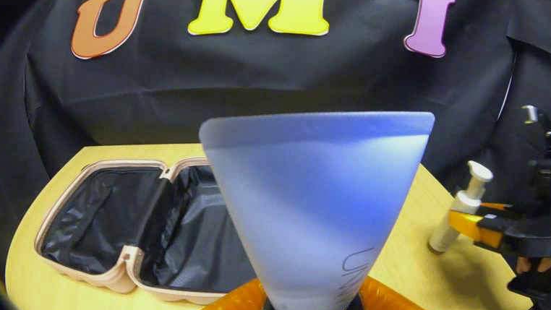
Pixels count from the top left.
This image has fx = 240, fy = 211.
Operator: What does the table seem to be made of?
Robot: Light yellowish wood or laminate
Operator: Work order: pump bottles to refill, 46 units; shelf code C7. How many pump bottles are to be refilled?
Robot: The work order lists 46 units to refill.
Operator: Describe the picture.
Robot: An orange-fingered gripper holds a pale blue, tapered object above a yellowish table with an open, black-lined case and a white pump bottle, in front of a black backdrop with colourful letters.
Operator: Which of the spot seen at (318, 201) and the surface at (152, 163) is at the front, depth-wise? Reply in plain English.
Robot: The spot seen at (318, 201) is the nearer one.
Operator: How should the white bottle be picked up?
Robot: Grip it around the body and keep it upright, without pressing the pump on top.
